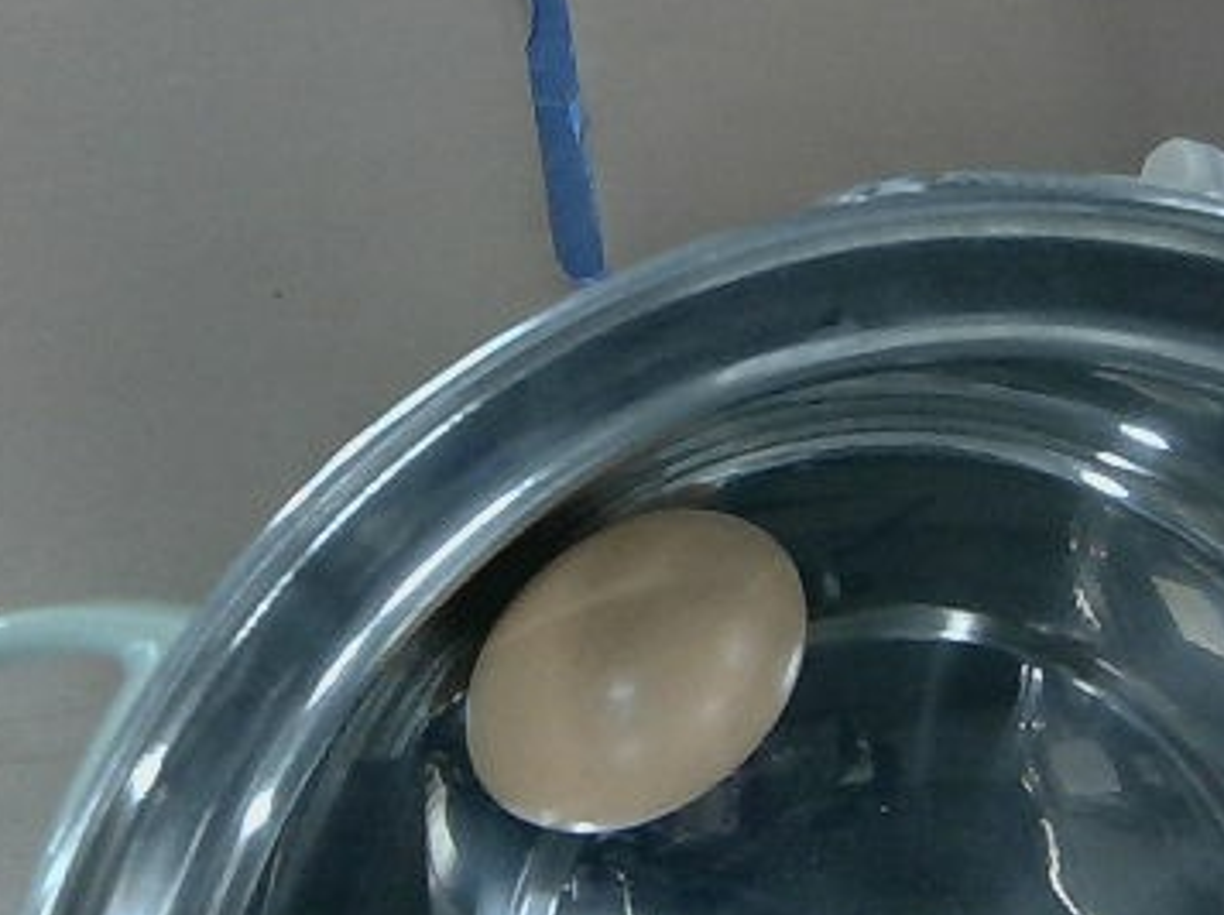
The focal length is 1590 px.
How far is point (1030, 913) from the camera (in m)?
0.273
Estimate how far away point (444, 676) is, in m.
0.240
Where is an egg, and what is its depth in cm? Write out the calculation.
Location: (632, 680)
Edges: (504, 804), (771, 538)
Size in pixels = √((771 − 504)² + (804 − 538)²) = 377 px
True size ≈ 5.8 cm
Depth = focal length × true size ÷ size in pixels = 1590 × 5.8 ÷ 377 = 24.5 cm
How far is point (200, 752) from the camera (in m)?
0.182
